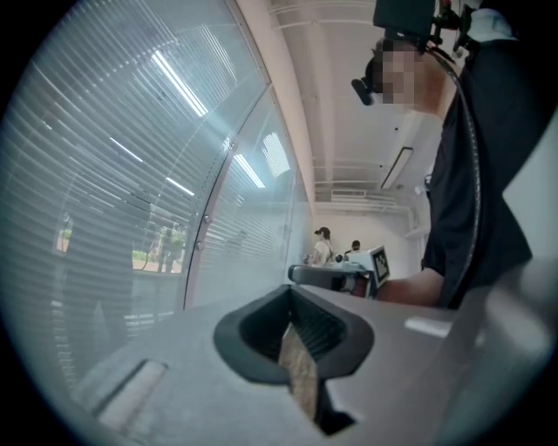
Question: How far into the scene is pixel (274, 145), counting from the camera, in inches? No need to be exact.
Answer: I'd say 43 inches.

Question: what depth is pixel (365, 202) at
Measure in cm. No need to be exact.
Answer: Maybe 314 centimetres.

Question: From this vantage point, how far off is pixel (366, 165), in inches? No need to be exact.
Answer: Roughly 113 inches from the viewpoint.

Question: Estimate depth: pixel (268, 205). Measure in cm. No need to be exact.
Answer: Roughly 103 centimetres.

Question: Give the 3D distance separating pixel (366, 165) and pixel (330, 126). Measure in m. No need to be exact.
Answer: approx 1.43 metres

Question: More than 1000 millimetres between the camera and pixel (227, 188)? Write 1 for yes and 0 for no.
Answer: 0

